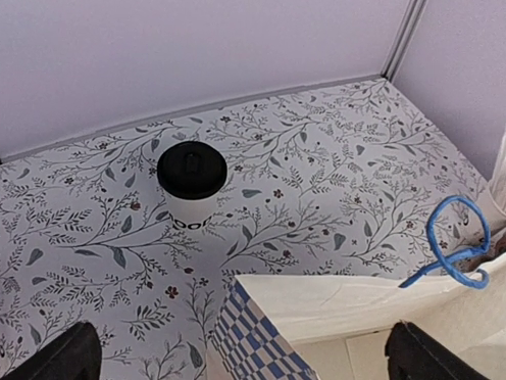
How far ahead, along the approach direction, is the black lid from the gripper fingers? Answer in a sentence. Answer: Depth-wise, along the approach, the black lid lies in front of the fingers by 31.7 cm.
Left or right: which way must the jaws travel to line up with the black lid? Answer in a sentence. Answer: Relative to the end effector, the black lid falls on the left.
